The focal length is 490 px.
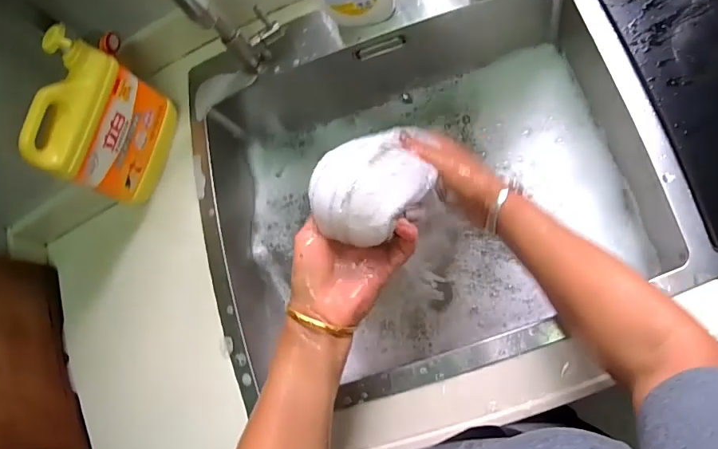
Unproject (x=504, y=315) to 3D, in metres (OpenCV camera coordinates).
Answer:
(0.195, 0.124, 0.641)

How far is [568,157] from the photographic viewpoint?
622 mm

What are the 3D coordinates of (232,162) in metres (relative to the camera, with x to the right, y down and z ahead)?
(-0.186, -0.087, 0.694)

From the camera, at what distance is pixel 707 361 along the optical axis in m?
0.261

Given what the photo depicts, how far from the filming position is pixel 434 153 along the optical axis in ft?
1.572

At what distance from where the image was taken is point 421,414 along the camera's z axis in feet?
1.591

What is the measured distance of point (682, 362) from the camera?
10.56 inches

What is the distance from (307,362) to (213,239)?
268 mm

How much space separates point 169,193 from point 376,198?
366 millimetres

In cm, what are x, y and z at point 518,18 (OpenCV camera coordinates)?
(21.0, -29.4, 62.5)

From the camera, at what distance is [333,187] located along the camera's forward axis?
407 mm

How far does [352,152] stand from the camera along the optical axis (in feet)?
1.405

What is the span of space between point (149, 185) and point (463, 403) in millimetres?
480

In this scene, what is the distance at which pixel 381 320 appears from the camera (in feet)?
2.226

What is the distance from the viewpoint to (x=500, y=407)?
46.7 cm

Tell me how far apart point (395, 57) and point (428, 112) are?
3.98 inches

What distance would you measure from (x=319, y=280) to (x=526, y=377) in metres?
0.234
